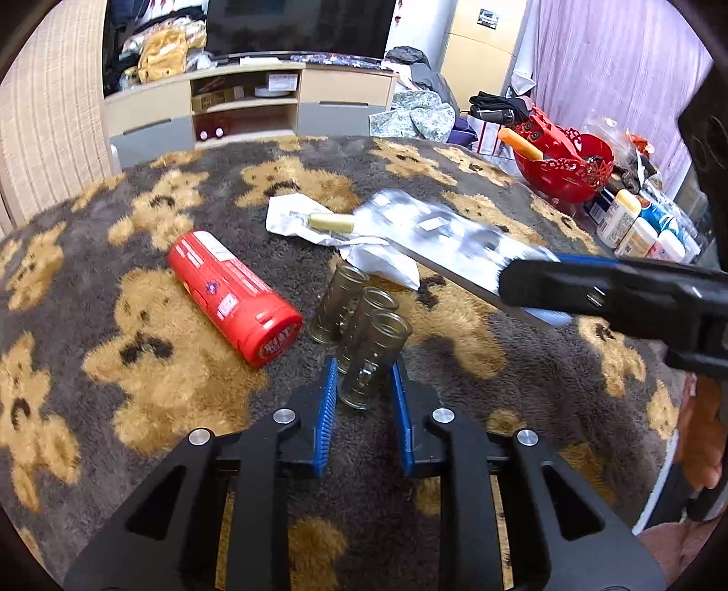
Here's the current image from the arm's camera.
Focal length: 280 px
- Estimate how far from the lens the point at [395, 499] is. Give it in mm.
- 95mm
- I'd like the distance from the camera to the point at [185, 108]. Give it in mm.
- 845mm
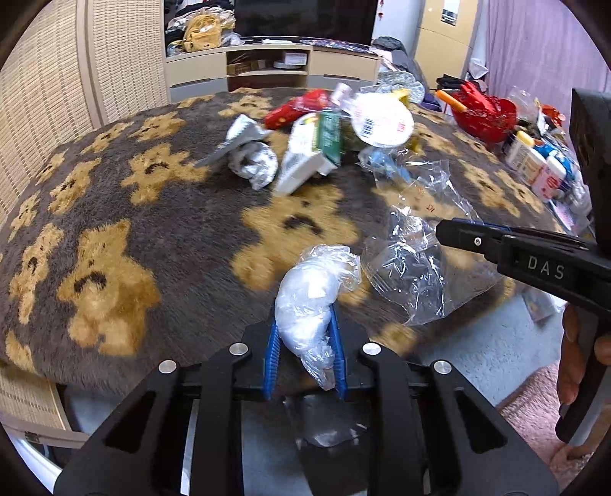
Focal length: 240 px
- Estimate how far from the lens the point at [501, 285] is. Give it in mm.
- 170mm
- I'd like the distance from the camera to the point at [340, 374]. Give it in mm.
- 68mm
